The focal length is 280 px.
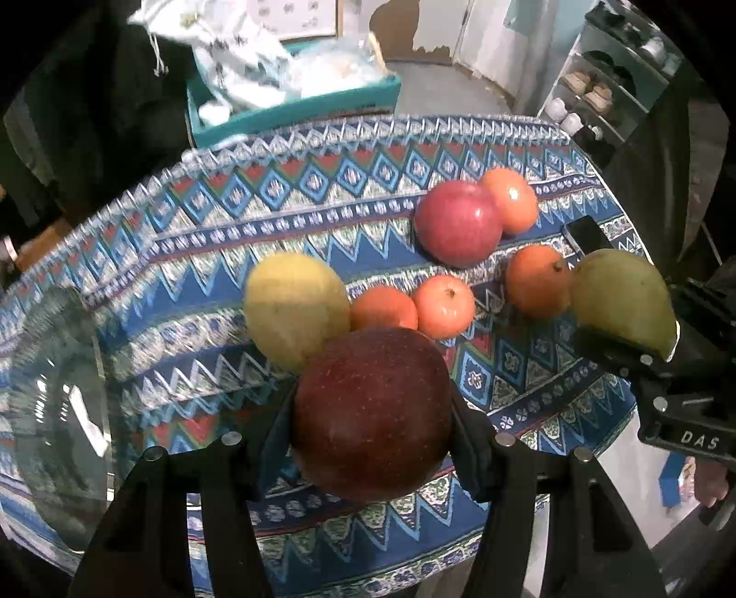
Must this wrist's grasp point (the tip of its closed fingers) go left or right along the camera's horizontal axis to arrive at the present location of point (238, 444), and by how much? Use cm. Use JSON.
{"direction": "left", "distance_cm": 3.7}

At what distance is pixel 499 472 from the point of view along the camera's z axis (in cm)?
6.3

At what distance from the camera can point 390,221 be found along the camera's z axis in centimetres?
24.2

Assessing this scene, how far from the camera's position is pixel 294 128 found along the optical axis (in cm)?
24.0

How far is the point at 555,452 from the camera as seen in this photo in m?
0.156

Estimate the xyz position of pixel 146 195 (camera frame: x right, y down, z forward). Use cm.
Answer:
(-22.7, -11.9, 20.7)

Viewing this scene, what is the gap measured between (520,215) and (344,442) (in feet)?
0.766

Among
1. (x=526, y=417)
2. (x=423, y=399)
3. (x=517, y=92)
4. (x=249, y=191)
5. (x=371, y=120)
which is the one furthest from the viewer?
(x=517, y=92)

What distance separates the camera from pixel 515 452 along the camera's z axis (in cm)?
6.5

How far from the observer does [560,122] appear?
0.713m

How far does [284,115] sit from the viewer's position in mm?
330

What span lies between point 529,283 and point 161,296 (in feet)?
0.925

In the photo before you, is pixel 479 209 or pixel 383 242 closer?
pixel 479 209

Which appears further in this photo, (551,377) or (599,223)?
(599,223)

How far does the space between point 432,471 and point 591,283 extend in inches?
4.78

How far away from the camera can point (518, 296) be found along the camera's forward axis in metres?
0.205

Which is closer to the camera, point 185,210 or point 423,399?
point 423,399

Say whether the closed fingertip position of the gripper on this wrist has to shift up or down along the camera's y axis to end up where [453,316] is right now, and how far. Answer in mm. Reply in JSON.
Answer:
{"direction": "up", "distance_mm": 31}

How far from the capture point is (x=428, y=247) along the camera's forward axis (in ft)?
0.704

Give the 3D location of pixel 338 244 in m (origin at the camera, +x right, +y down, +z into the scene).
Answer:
(-0.022, -0.054, 0.224)

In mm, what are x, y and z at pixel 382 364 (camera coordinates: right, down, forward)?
(5, 18, 93)

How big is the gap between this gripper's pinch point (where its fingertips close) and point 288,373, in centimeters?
7.1

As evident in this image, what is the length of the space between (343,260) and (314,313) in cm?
9.0

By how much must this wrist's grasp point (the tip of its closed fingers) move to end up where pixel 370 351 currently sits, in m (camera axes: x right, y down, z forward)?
(0.002, -0.021, -0.032)

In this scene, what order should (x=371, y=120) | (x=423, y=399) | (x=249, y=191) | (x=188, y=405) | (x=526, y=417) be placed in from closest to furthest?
(x=423, y=399)
(x=188, y=405)
(x=526, y=417)
(x=249, y=191)
(x=371, y=120)

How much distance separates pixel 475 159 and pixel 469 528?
354mm

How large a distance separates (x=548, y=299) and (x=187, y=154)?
1.615 feet
